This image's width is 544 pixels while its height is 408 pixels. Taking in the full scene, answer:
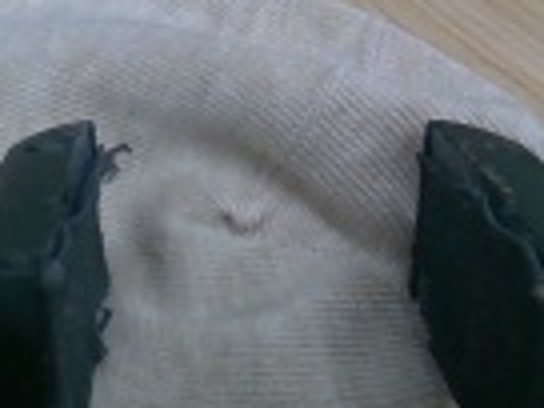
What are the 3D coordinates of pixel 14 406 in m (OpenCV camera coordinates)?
(-0.021, 0.016, 0.068)

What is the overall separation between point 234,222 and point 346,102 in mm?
18

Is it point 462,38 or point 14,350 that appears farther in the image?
point 462,38

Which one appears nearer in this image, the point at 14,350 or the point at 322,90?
the point at 14,350

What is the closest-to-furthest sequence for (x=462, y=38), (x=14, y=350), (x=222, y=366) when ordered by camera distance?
(x=14, y=350)
(x=222, y=366)
(x=462, y=38)

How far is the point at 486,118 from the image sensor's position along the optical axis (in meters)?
0.102

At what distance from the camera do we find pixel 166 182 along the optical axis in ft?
0.321

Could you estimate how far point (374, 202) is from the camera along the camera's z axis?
96 mm

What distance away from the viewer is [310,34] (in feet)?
0.349

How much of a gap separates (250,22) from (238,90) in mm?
14

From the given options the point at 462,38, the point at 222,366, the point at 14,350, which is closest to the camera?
the point at 14,350

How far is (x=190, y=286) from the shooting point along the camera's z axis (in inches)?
3.63

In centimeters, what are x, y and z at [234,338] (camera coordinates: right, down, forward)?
(-0.4, 1.4, 9.0)

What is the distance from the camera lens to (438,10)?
0.137 m

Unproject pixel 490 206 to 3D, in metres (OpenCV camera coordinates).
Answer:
(0.019, 0.000, 0.080)

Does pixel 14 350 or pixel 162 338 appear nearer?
pixel 14 350

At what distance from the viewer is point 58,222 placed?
74mm

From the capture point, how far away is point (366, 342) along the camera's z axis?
0.299ft

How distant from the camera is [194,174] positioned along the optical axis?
9.8 cm

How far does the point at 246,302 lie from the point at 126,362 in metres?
0.014

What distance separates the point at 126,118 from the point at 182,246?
1.7cm

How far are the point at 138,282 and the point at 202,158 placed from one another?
0.016 meters
